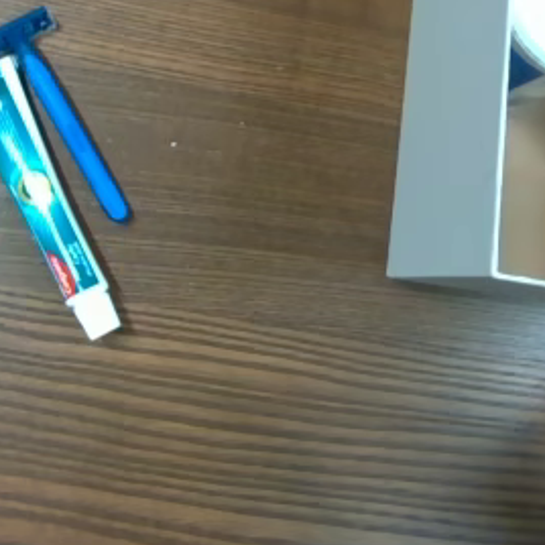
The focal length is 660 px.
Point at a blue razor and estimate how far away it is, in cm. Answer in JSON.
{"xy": [3, 41], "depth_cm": 32.7}
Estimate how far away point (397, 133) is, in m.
0.371
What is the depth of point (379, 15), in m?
0.378
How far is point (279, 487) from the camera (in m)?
0.332
